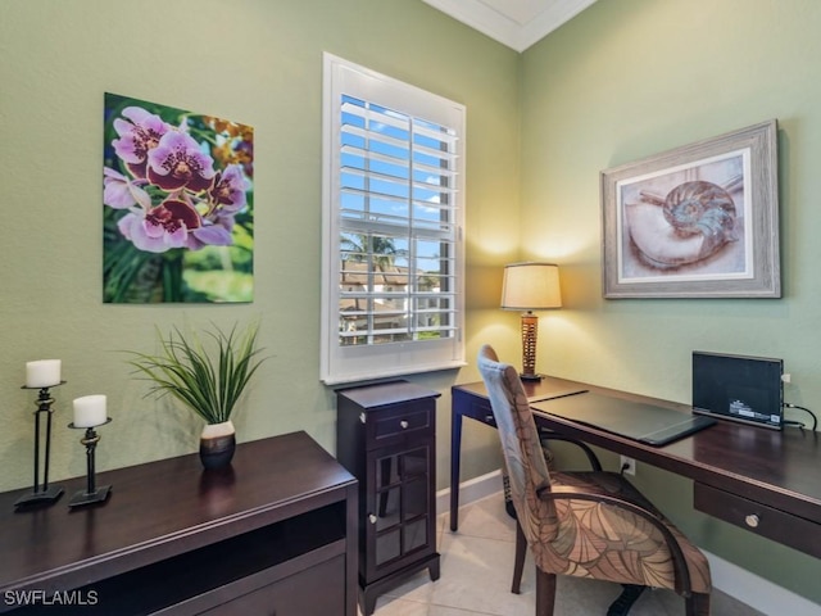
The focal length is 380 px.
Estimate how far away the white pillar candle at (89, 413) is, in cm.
107.9
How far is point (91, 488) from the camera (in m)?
1.104
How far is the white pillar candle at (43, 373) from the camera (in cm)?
111.7
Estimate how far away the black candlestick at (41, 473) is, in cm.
113.6
